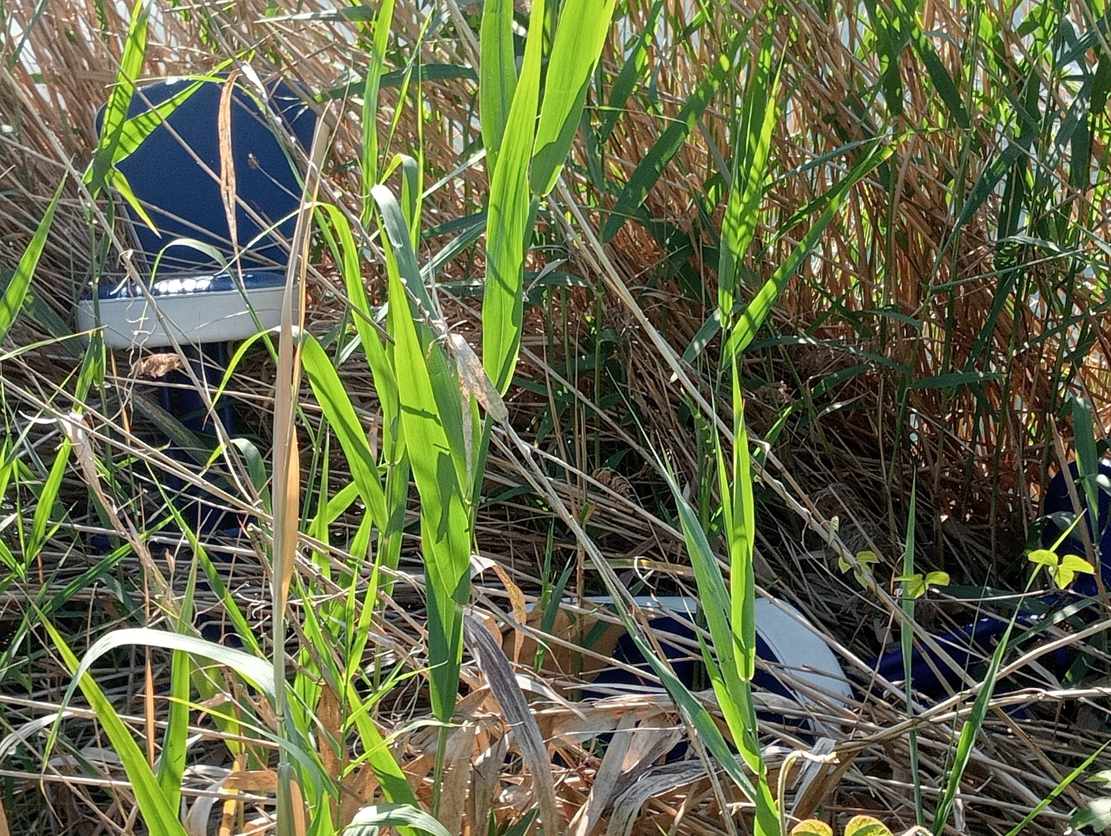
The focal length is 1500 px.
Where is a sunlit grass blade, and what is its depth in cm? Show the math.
Position in the image: (431, 470)
Edges: (387, 190), (449, 714)
Span in pixels = √((449 - 387)² + (714 - 190)²) = 528 px
True span ≈ 44.2 cm
Depth = focal length × true span / span in pixels = 1500 × 44.2 / 528 = 125.6 cm
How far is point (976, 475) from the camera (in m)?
2.232
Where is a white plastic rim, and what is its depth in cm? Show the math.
Position in the image: (778, 640)
Edges: (596, 595), (851, 688)
Span in pixels = √((851 - 596)² + (688 - 595)²) = 271 px
True span ≈ 33.4 cm
Depth = focal length × true span / span in pixels = 1500 × 33.4 / 271 = 184.9 cm
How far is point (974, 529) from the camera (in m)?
2.206
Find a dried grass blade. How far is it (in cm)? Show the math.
Position in the image: (514, 716)
Edges: (468, 614), (561, 827)
Span in pixels = √((561 - 468)² + (827 - 614)²) = 232 px
True span ≈ 20.6 cm
Depth = focal length × true span / span in pixels = 1500 × 20.6 / 232 = 133.2 cm
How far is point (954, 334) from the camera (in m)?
2.178
